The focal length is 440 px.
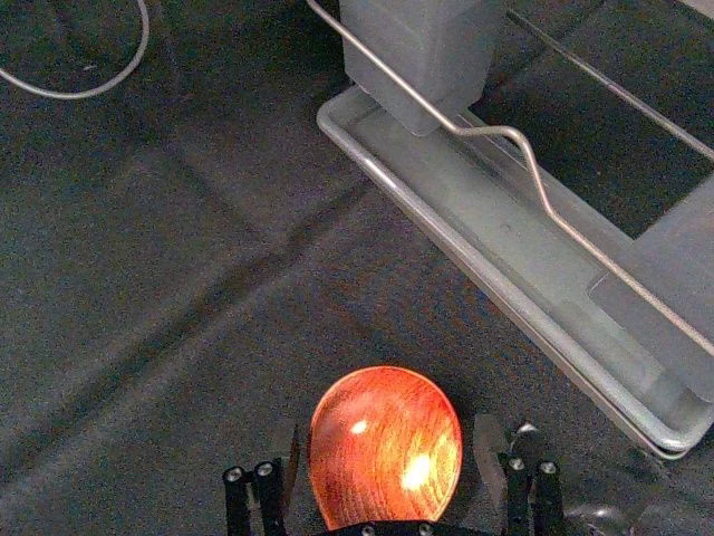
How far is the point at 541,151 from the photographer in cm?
25.9

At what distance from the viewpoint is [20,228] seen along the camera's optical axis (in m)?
0.247

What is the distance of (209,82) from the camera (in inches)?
11.26

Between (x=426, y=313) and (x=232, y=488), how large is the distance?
124 mm

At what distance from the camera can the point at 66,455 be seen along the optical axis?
0.198 meters

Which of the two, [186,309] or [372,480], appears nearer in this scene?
[372,480]

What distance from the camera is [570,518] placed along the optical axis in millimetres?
181

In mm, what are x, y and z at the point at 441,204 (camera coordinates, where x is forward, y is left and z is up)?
(238, -46, 35)

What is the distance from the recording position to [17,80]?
284 millimetres

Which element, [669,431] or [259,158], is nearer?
[669,431]

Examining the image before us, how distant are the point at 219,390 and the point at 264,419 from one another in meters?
0.026

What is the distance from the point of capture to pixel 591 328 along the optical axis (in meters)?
0.207

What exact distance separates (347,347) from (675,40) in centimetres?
30.2

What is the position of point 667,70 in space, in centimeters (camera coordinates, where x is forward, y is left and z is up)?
(28.5, -20.3, 13.0)

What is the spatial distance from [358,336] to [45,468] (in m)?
0.153

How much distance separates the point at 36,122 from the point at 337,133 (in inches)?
7.62

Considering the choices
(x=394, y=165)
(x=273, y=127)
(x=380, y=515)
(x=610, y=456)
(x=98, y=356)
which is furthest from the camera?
(x=273, y=127)

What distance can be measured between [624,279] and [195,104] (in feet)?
0.843

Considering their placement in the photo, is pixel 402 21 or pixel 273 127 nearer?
pixel 402 21

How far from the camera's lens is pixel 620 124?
265mm

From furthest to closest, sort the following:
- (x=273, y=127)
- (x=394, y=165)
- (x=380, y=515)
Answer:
(x=273, y=127) > (x=394, y=165) > (x=380, y=515)

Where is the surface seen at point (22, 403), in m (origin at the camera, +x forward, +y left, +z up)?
(0.207, 0.159, -0.064)

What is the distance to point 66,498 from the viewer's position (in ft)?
0.626
